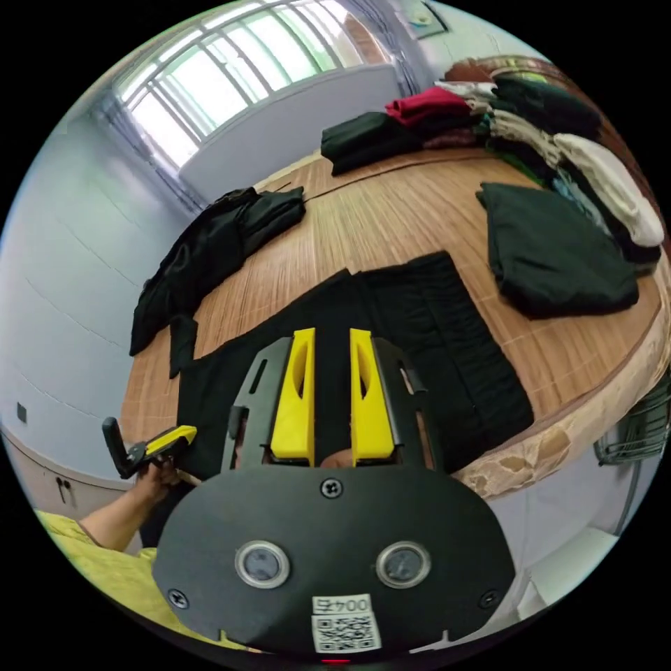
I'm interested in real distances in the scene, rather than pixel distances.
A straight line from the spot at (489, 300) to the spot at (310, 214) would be 61.2 cm long.
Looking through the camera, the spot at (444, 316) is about 24.5 cm away.
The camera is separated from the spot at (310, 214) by 60.0 cm.
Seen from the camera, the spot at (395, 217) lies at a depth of 42.9 cm.
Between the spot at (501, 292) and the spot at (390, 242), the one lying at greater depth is the spot at (390, 242).
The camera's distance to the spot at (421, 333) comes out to 25.1 cm.
